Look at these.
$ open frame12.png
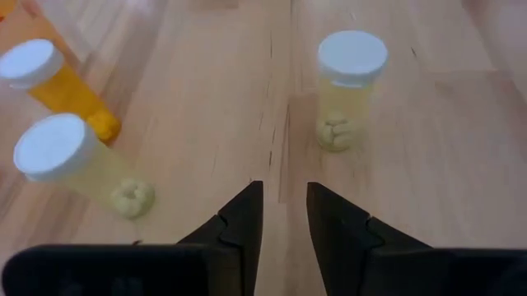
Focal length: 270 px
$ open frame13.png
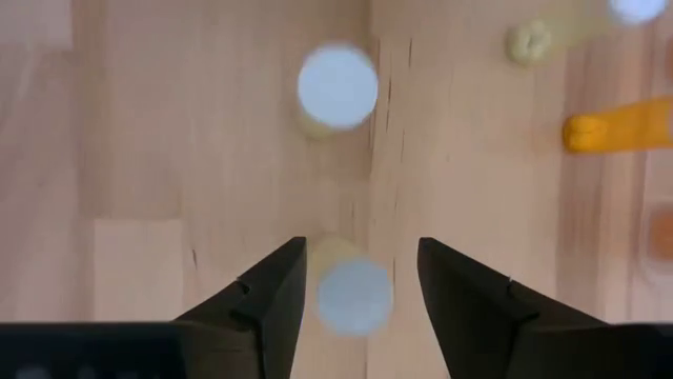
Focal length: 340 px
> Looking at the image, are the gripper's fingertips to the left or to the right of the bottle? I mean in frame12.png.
left
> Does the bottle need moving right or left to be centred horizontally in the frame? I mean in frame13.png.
left
